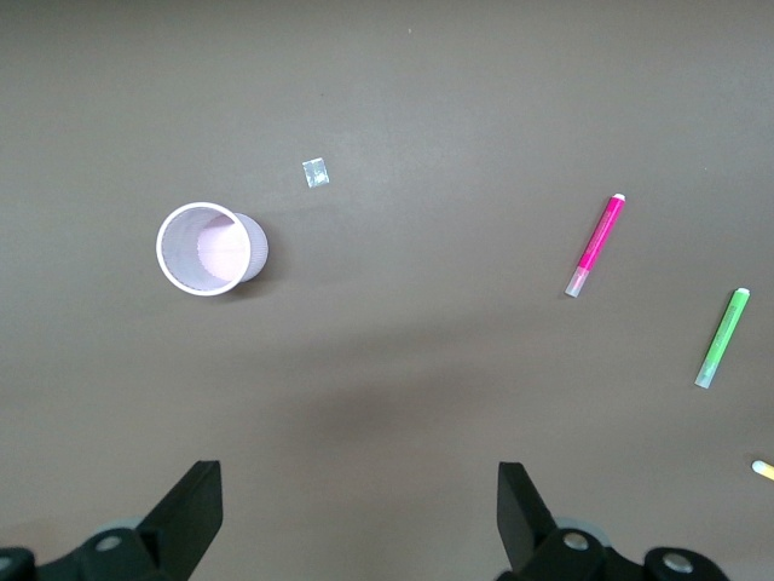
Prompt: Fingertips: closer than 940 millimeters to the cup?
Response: Yep

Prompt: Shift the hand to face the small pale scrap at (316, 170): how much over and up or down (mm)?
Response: Left by 76 millimeters, then up by 173 millimeters

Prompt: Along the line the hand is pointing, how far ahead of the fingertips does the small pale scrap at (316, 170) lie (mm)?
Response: Approximately 389 millimeters

